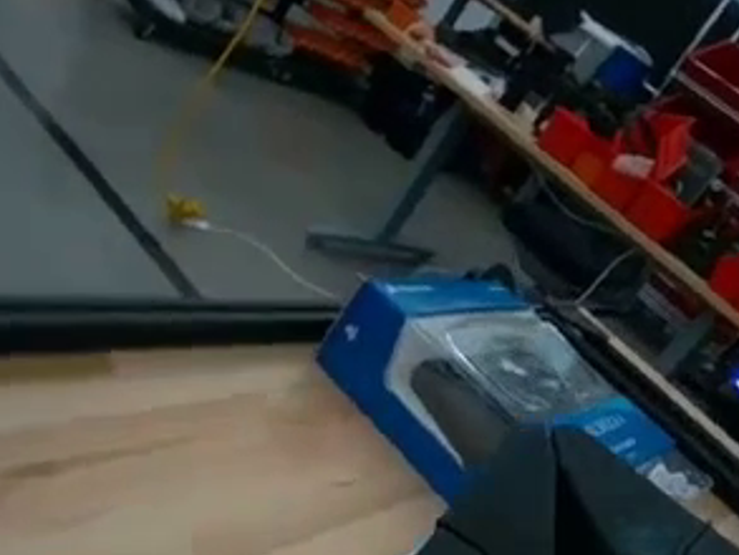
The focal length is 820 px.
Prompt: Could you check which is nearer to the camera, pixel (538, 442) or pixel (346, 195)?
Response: Looks like pixel (538, 442).

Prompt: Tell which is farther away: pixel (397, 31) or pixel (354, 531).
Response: Pixel (397, 31) is deeper.

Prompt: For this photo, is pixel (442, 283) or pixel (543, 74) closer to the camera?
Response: Pixel (442, 283), by the look of it.

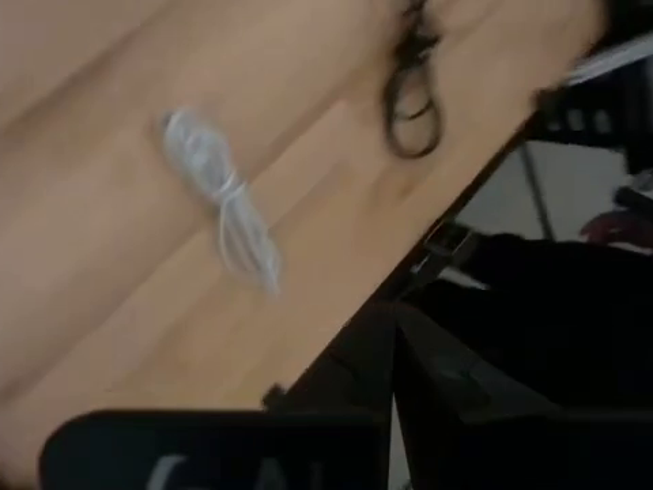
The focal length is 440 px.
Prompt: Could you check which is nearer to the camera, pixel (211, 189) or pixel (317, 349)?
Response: Looks like pixel (211, 189).

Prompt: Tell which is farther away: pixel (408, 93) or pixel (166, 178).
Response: Pixel (408, 93) is deeper.

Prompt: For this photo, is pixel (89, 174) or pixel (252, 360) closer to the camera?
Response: Pixel (89, 174), by the look of it.

